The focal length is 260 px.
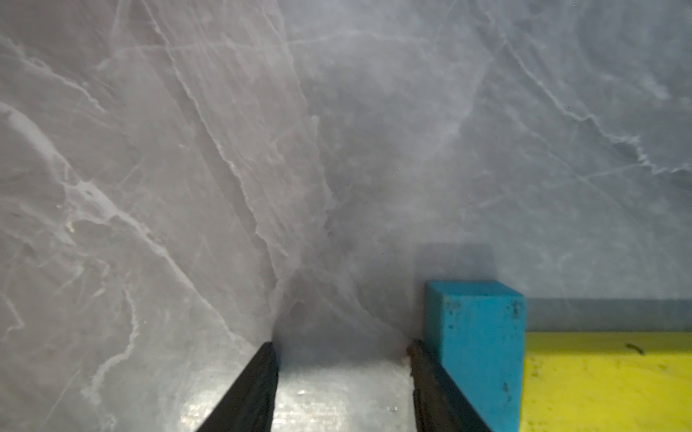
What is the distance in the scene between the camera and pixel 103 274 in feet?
0.314

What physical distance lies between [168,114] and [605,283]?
0.179 m

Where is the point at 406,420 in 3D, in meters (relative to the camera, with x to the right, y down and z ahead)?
(0.024, 0.076, 0.106)

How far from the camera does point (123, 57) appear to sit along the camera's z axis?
3.54 inches

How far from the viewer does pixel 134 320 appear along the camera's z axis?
0.098 meters

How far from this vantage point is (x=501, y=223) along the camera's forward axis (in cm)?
10.2

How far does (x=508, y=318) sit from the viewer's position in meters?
0.088

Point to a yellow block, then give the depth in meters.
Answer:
(620, 383), 0.094 meters

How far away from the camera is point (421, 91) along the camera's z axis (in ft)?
0.316

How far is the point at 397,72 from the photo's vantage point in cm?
9.5

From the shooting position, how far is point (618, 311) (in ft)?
0.349

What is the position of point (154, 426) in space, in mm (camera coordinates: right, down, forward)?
(-73, 75, 101)

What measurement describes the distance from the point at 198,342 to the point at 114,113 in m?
0.083

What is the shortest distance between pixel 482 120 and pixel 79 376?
0.576 feet

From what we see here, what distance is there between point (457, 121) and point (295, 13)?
0.229 ft
